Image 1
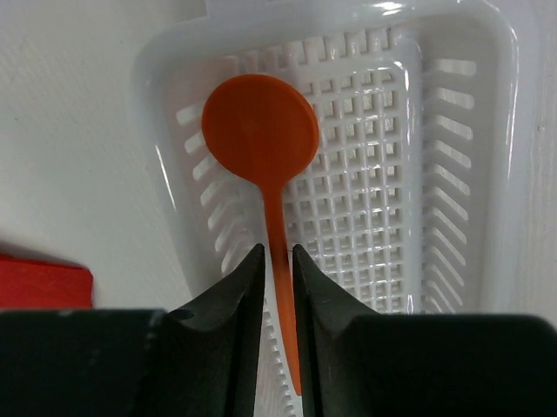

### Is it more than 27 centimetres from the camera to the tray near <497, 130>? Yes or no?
no

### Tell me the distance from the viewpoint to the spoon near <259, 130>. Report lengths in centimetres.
12.2

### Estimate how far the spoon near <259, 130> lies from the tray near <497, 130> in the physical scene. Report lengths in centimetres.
9.1

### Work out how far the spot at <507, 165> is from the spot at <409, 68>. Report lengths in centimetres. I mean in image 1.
5.7

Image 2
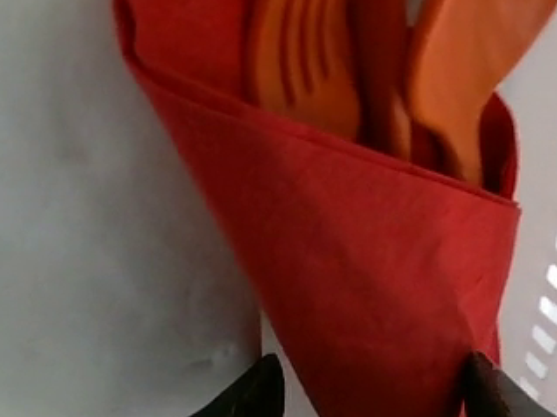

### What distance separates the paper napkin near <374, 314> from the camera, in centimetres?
10.8

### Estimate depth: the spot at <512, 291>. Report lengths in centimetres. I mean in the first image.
16.3

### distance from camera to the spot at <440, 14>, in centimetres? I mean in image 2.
9.0

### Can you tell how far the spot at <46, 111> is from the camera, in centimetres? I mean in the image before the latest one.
13.4

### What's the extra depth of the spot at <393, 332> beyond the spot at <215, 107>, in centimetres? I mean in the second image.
2.1

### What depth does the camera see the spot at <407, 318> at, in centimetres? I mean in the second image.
10.9

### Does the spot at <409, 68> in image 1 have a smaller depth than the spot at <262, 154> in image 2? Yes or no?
no

